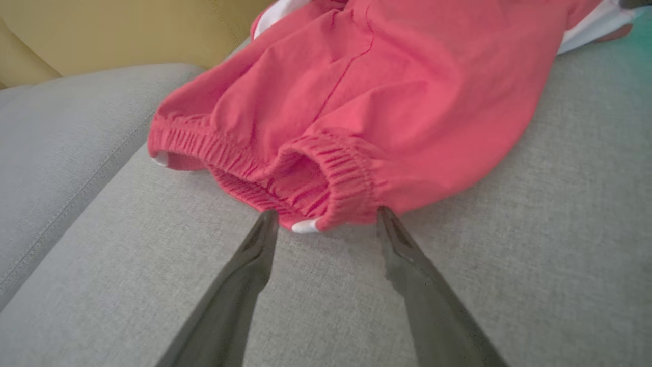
distance camera the spot at pixel (548, 215)
A: 11.4 centimetres
B: 6.5 centimetres
C: 3.7 centimetres
Answer: A
Estimate depth: the elastic waistband seen at (335, 173).
A: 9.6 centimetres
B: 4.7 centimetres
Answer: A
Kindly provide the distance between the elastic waistband seen at (335, 173) and the spot at pixel (334, 49).
A: 8.2 centimetres
B: 12.0 centimetres
Answer: B
